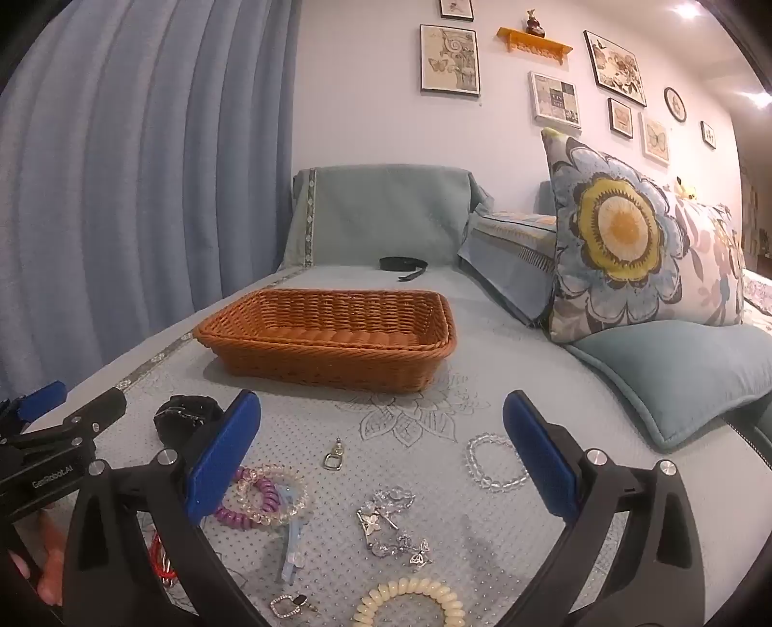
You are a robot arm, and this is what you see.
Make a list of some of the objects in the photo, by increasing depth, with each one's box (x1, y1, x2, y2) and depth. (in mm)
purple spiral hair tie: [214, 467, 280, 530]; 155 mm
silver charm bracelet: [356, 486, 432, 572]; 168 mm
silver charm bracelet: [466, 433, 529, 492]; 183 mm
brown wicker basket: [194, 289, 457, 393]; 386 mm
black strap: [380, 257, 428, 282]; 1109 mm

